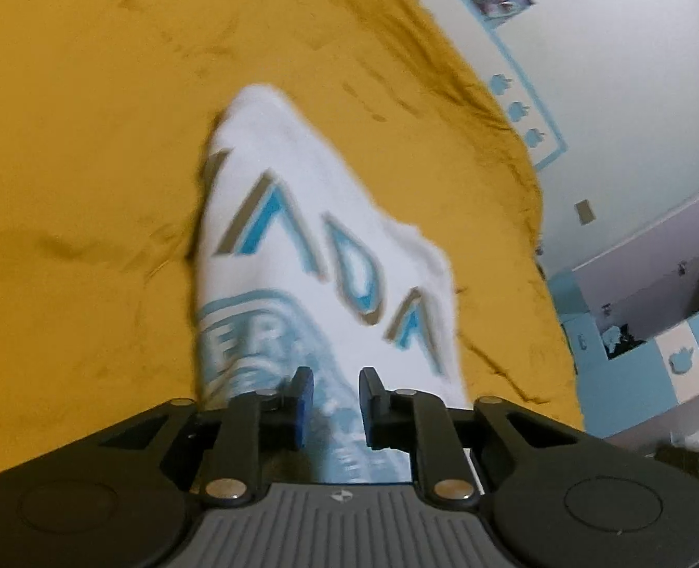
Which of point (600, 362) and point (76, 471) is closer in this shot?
point (76, 471)

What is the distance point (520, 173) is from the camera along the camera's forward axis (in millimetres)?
1636

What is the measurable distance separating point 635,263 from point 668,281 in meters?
0.286

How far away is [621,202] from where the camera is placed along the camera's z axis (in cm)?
189.5

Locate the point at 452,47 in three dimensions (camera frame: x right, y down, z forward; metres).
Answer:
(0.452, -1.031, 1.443)

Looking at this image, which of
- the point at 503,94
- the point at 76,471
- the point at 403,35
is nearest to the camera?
the point at 76,471

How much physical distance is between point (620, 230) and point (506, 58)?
1.229 meters

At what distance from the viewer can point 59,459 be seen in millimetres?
58

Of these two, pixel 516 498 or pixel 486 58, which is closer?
pixel 516 498

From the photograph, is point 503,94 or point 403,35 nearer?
point 403,35

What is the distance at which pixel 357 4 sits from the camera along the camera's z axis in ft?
3.797

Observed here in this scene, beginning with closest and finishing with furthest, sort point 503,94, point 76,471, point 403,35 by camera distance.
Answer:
point 76,471 → point 403,35 → point 503,94

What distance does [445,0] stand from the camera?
1560 millimetres

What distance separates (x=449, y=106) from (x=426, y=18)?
42.7cm

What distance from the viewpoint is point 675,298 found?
1.734 metres

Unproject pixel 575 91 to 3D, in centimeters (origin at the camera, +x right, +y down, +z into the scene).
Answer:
(121.6, -103.7, 167.2)

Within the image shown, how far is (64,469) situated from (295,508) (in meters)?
0.048

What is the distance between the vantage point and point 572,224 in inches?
81.08

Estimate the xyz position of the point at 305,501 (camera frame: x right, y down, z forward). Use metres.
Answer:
(-0.008, 0.038, 0.062)

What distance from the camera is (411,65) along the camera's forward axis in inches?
51.82

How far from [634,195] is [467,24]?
1.366 meters

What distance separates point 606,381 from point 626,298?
1.758 feet

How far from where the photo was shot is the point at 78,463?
0.059 metres
